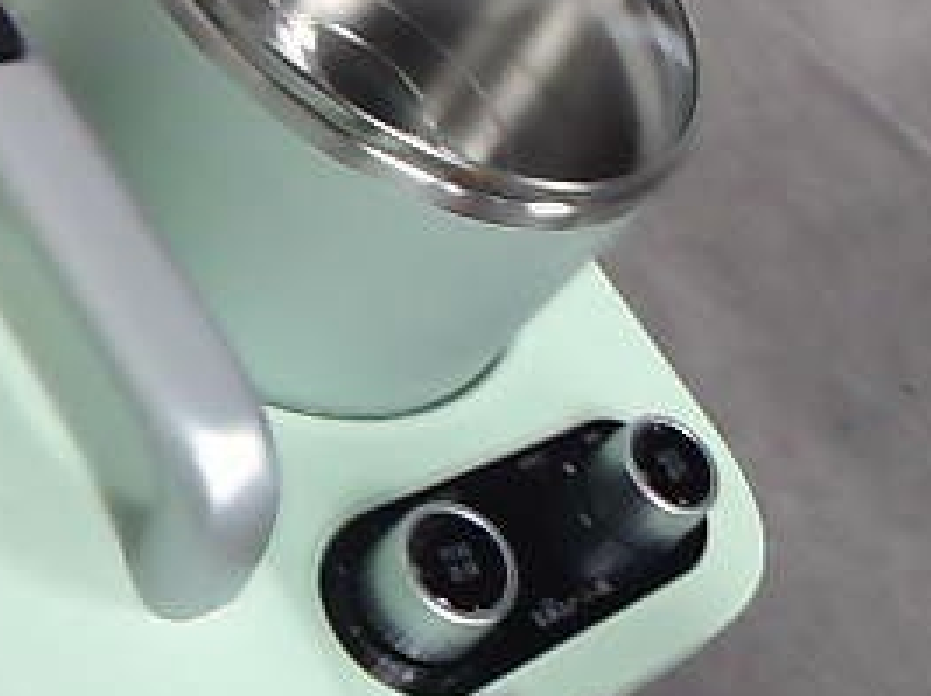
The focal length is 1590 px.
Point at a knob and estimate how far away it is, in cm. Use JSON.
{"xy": [442, 568], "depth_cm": 36.2}
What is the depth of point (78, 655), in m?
0.287
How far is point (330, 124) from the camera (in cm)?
32.4
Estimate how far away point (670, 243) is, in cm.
62.0
